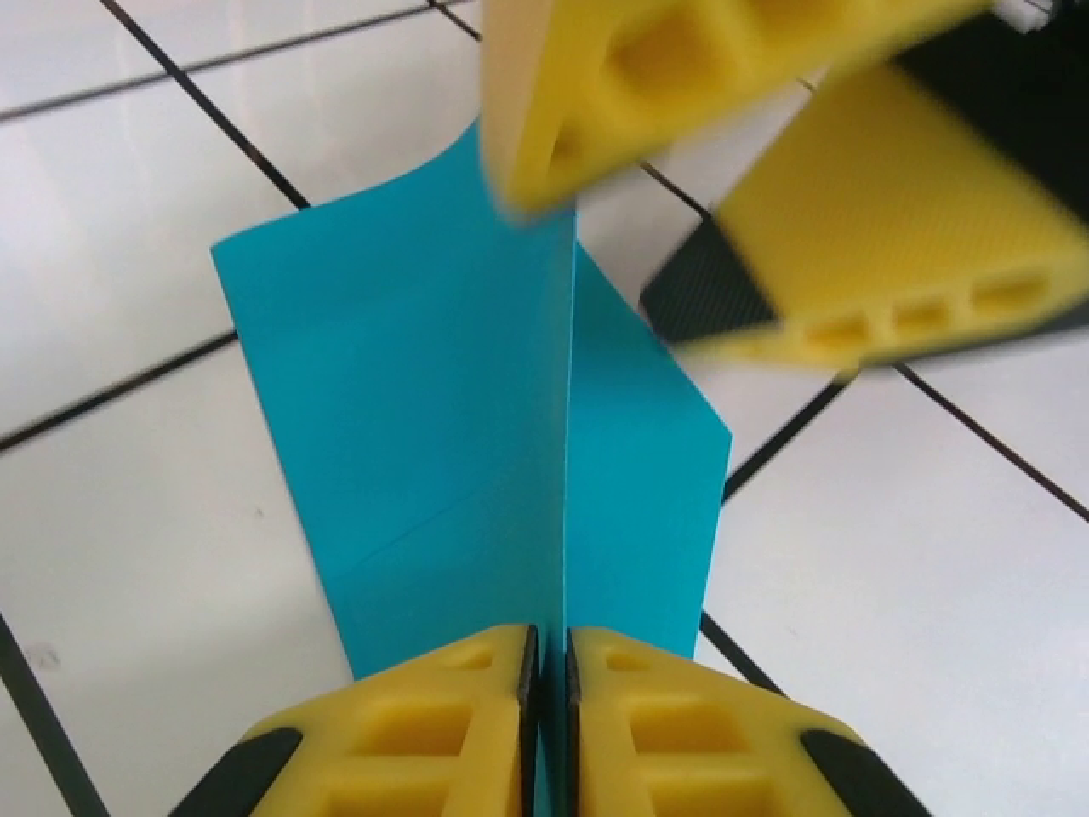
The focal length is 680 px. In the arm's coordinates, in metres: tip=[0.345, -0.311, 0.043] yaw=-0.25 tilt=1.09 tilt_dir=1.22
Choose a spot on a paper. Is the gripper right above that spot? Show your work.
Paper: pixel (443, 392)
Spot straight below the gripper: (516, 710)
Gap right in the picture ≈ -0.019 m
Gap up in the picture ≈ 0.066 m
Picture right, in the arm's axes = (cos(yaw), sin(yaw)) = (cos(-0.25), sin(-0.25)) = (0.969, -0.247)
Picture up, in the arm's axes = (-sin(yaw), cos(yaw)) = (0.247, 0.969)
Move = gap right * picture right + gap up * picture up = -0.019 * (0.969, -0.247) + 0.066 * (0.247, 0.969) = (-0.002, 0.069) m
Goal = tip + move = (0.345, -0.311) + (-0.002, 0.069) = (0.343, -0.242) m
Distance to move = sqrt((-0.002)^2 + 0.069^2) = 0.069 m
Lined up (within 0.02 m)? 0.069 >= 0.02, so no
